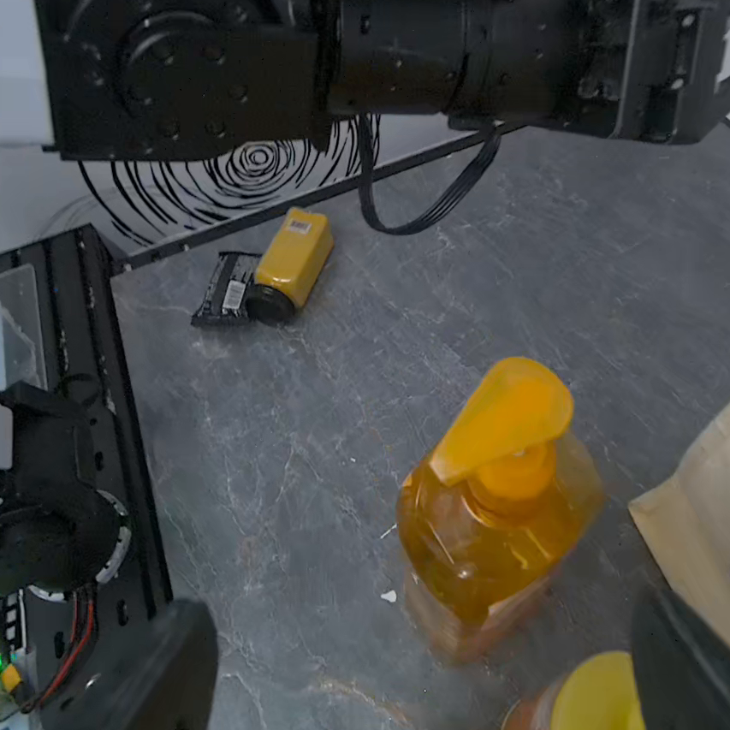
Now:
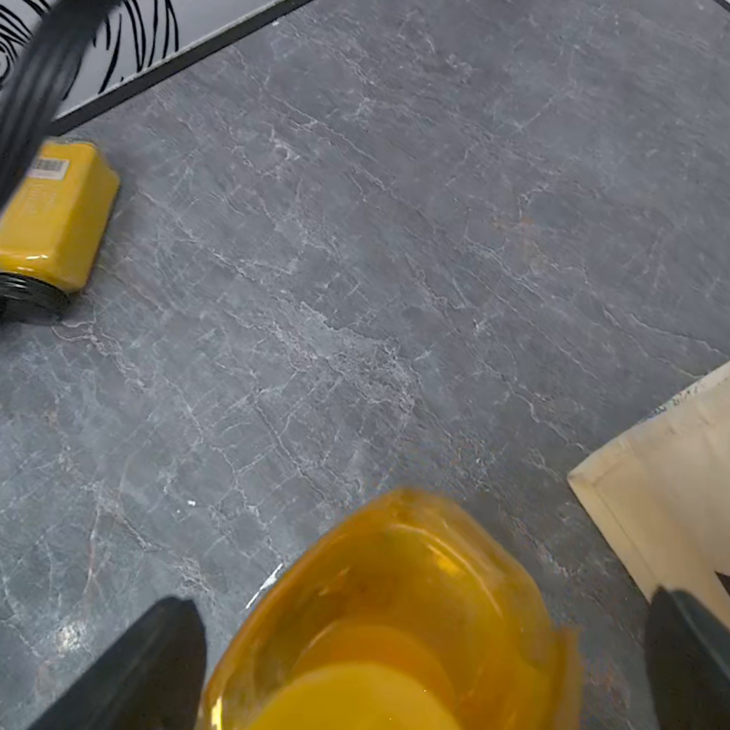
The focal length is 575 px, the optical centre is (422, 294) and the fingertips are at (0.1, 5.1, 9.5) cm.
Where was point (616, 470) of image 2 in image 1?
[667, 504]
